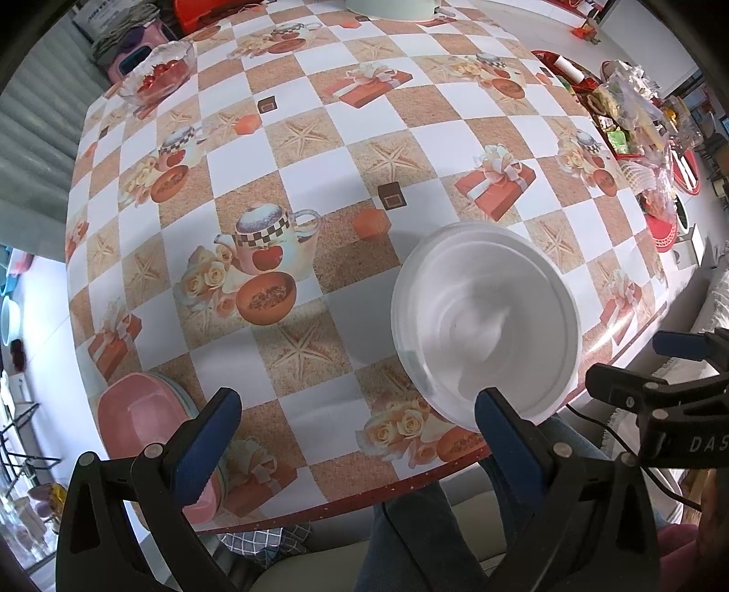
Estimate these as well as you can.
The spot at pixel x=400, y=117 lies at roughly 22.3 cm from the camera.
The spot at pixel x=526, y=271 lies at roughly 16.9 cm from the camera.
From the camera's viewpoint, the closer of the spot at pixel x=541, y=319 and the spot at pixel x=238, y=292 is the spot at pixel x=541, y=319.
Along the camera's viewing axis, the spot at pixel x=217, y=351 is 20.7 cm out.
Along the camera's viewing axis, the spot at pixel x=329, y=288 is 21.0 cm out.
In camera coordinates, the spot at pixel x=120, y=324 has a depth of 20.8 cm.
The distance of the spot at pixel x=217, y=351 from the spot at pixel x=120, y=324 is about 12.9 cm.
